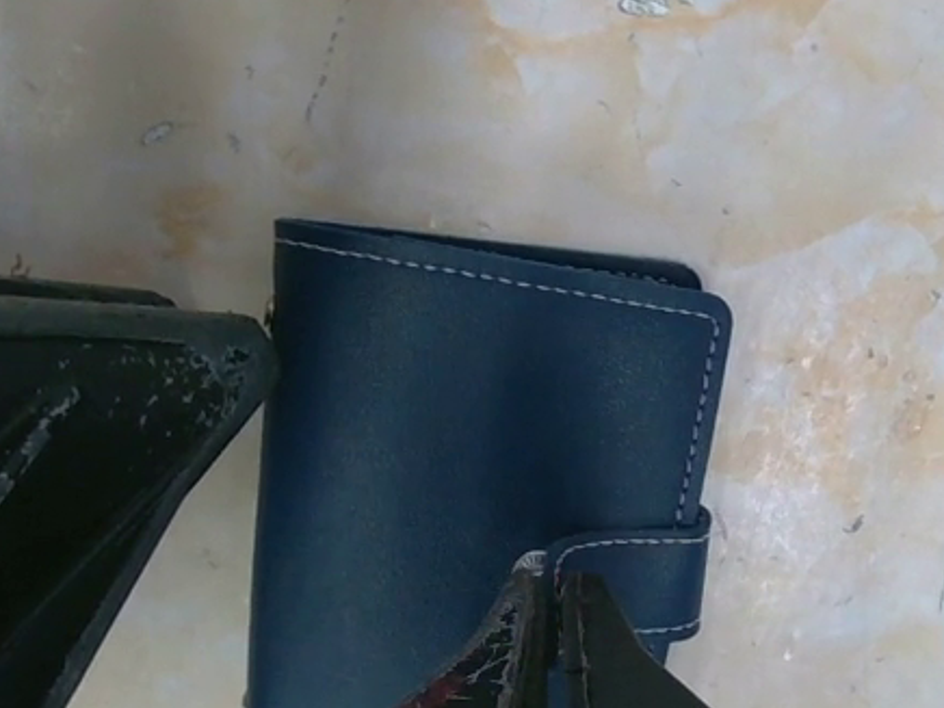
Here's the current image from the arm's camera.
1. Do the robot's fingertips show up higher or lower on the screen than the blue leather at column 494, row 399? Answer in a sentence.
In the photo, the robot's fingertips appear lower than the blue leather at column 494, row 399.
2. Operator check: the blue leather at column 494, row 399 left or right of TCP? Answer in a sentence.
I'm going with left.
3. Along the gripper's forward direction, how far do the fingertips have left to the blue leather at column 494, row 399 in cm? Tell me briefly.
Something like 3.1 cm.
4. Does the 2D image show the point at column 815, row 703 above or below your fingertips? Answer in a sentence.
In the 2D image, the point at column 815, row 703 is below the fingertips.
